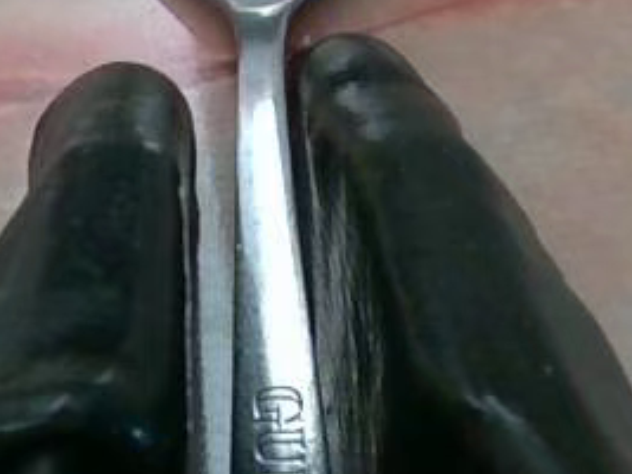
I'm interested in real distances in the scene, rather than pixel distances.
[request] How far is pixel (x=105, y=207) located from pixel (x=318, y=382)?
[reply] around 28 mm
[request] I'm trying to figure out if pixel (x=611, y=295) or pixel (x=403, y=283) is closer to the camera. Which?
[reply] pixel (x=403, y=283)
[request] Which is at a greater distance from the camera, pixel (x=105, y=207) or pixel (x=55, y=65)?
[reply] pixel (x=55, y=65)
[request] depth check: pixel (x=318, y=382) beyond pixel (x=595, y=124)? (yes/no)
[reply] no
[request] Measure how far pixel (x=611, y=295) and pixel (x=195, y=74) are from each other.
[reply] around 52 mm
